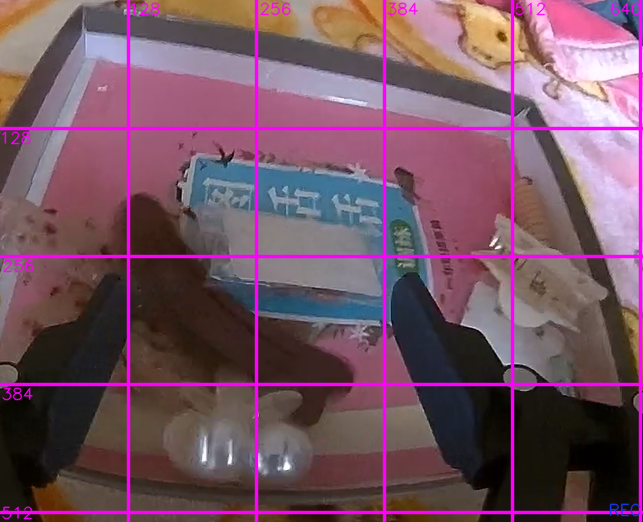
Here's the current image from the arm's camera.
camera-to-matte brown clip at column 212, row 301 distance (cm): 17
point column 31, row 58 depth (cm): 23
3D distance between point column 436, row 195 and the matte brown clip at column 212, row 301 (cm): 16
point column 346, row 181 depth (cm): 25
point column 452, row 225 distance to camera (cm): 26
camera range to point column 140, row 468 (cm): 14
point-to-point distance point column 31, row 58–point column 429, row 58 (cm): 29
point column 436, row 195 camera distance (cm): 27
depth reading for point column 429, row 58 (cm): 35
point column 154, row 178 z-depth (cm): 22
